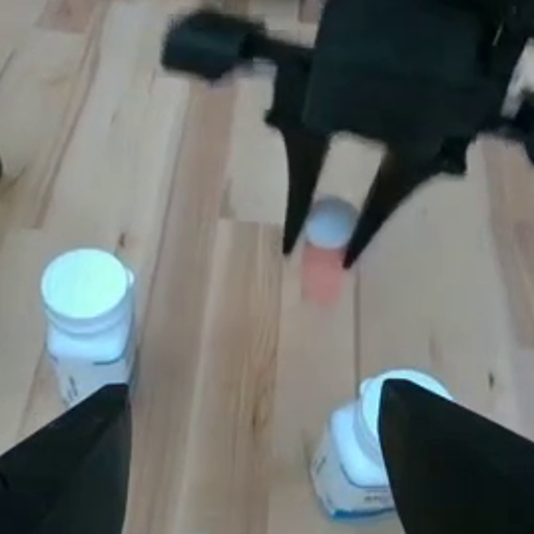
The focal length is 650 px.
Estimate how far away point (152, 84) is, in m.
0.501
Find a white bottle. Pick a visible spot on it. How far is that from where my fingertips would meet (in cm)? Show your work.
Where the fingertips would meet: at (254, 413), depth ~ 11.0 cm
White bottle: at (90, 295), depth ~ 28.2 cm
Ahead = object depth - fingertip depth = 28.2 - 11.0 = 17.2 cm
Right of the fingertips ~ -5.6 cm
Down from the fingertips ~ -2.1 cm
Total distance = sqrt(ahead**2 + right**2 + down**2) = sqrt(17.2**2 + (-5.6)**2 + (-2.1)**2) = 18.2 cm
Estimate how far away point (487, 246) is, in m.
0.419
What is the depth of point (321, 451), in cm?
30.5
